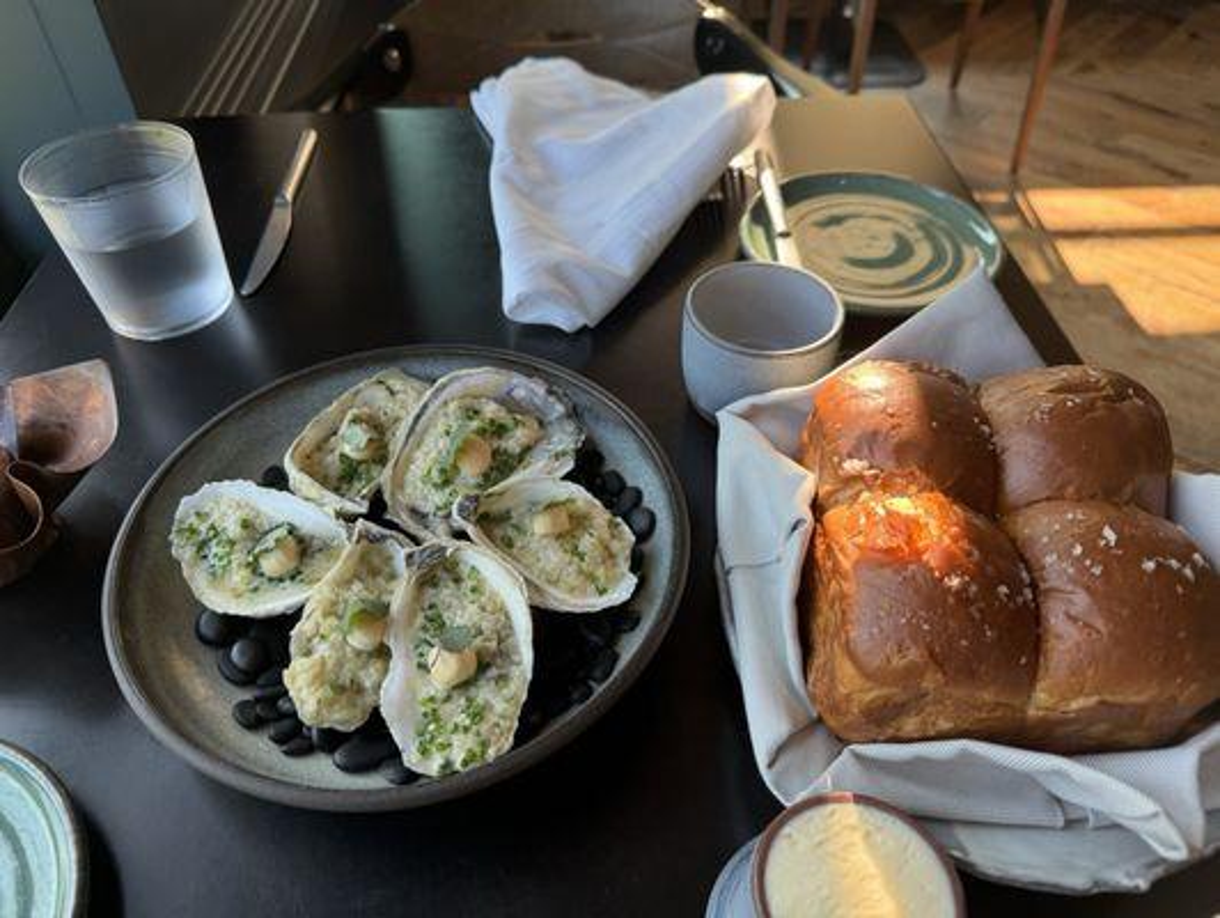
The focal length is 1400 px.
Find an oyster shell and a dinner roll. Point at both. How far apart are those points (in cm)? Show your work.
Oyster shell: pixel (457, 659), depth ~ 55.3 cm
Dinner roll: pixel (918, 623), depth ~ 52.5 cm
Gap across the image ~ 17.7 cm
Depth gap = 55.3 - 52.5 = 2.8 cm
Straight-line distance = sqrt(gap across the image**2 + depth gap**2) = sqrt(17.7**2 + 2.8**2) = 17.9 cm
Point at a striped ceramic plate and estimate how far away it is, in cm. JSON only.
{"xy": [877, 237], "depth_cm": 79.5}
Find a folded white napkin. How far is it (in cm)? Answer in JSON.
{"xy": [599, 177], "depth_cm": 83.5}
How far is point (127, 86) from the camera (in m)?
0.969
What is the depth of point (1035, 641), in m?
0.533
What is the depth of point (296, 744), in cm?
55.3
